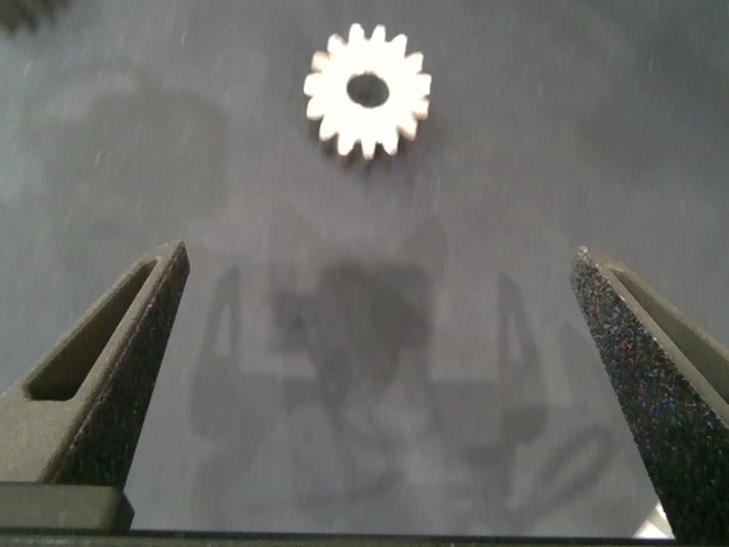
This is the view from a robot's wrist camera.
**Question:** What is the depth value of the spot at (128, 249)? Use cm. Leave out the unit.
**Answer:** 17.8

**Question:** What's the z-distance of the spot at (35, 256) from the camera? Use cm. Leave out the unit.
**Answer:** 17.5

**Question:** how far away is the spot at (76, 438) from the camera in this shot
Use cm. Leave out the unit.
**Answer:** 6.9

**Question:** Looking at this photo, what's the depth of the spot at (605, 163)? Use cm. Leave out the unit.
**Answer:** 20.0

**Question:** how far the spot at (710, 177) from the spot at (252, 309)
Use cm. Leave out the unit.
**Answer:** 19.0

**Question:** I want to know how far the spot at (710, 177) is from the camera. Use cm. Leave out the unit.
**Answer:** 20.5

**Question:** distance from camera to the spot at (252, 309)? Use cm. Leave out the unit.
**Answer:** 18.3

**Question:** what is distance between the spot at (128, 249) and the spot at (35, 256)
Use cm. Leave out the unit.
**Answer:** 3.4

